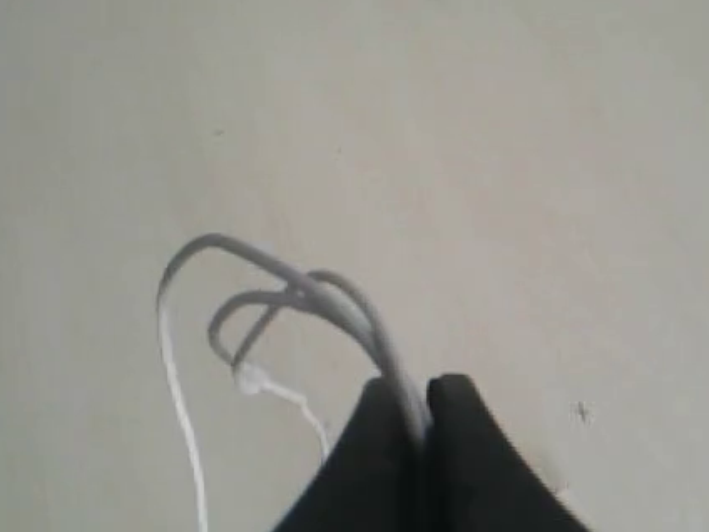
Am I right that point (465,365) is closer to the camera than point (525,522), or not? (yes/no)

No.

How much is the distance from point (525,522) to point (321,487)? I need it in mm.

22

In the actual world, point (69,286) is how far from point (244,29)? I need it in mm.

205

How far are point (465,365) and point (261,51) from each other? I need it in mm.

248

